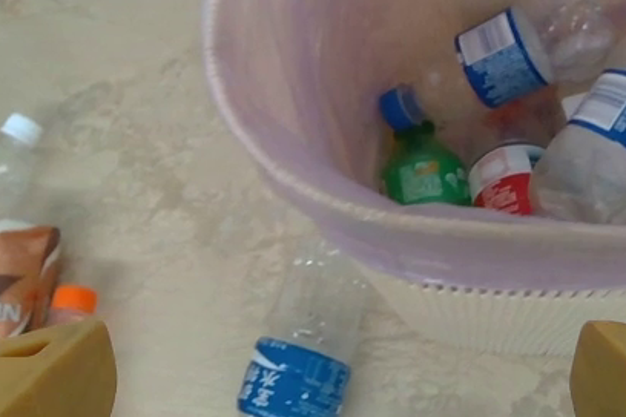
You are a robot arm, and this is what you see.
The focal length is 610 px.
If someone viewed this photo upside down, would the white-capped bottle at 296,379 look lower than the green bottle at 422,174 to them?
no
Moving from the white-capped bottle at 296,379 to the green bottle at 422,174, does the horizontal pixel coordinate increase?
yes
Viewed upside down, would the green bottle at 422,174 look higher in the photo than the white-capped bottle at 296,379?
no
